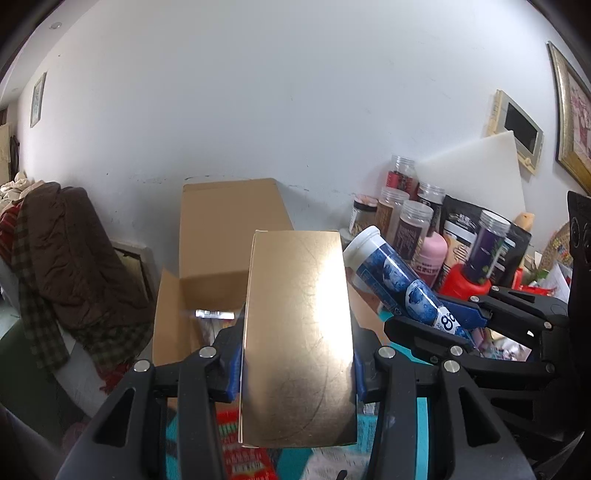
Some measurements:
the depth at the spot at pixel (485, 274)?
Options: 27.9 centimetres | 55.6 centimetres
27.9 centimetres
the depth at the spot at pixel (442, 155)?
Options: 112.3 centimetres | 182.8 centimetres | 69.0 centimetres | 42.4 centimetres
42.4 centimetres
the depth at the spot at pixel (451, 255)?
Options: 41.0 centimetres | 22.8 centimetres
41.0 centimetres
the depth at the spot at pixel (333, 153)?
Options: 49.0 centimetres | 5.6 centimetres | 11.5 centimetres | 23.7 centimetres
49.0 centimetres
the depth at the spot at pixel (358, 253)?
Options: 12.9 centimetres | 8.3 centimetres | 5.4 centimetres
12.9 centimetres
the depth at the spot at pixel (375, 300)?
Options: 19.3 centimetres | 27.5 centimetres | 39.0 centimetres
39.0 centimetres
